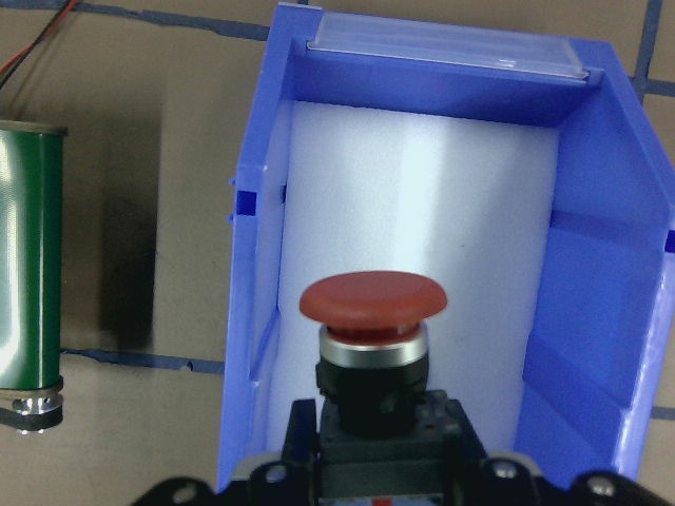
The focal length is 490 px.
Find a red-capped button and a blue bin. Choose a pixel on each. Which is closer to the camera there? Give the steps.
Red-capped button: pixel (366, 299), depth ≈ 13.7 cm
Blue bin: pixel (598, 337), depth ≈ 26.7 cm
Depths: 13.7 < 26.7
Closer: red-capped button
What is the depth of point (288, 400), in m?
0.342
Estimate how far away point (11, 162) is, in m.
0.266
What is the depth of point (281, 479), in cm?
11.0
